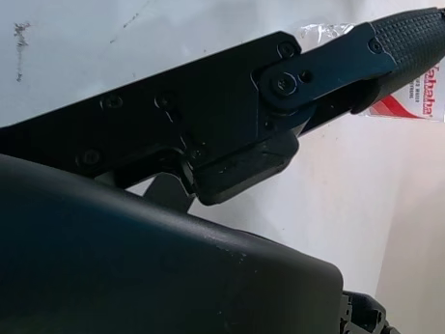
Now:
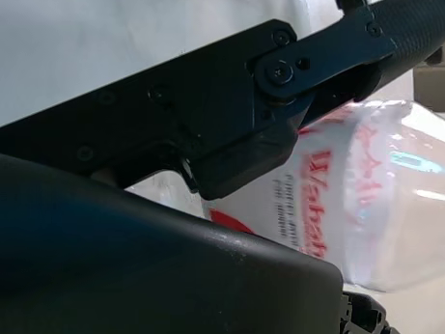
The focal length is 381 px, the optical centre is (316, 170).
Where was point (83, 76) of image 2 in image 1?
[267, 14]
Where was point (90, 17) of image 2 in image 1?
out of view
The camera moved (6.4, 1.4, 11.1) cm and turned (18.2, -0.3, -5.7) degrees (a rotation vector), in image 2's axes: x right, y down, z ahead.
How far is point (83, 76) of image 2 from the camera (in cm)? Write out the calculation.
Same point in image 1: (267, 14)
Lens distortion: small
With the camera's turn undone = (267, 14) rotated by (-18.2, 0.3, 5.7) degrees = (281, 139)
Parallax in x = 281 - 83 = 198 px
Pixels from centre = 281 - 316 = -35 px
Depth = (focal length × move right - pixels from centre × move ahead) / parallax = (381 × 6.4 - (-35) × 11.1) / 198 = (2438.4 - (-388.5)) / 198 = 2826.9 / 198 = 14.3 cm
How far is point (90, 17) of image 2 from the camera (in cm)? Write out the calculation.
Same point in image 1: out of view, so can't triangulate
Depth by eye ≈ 14.1 cm
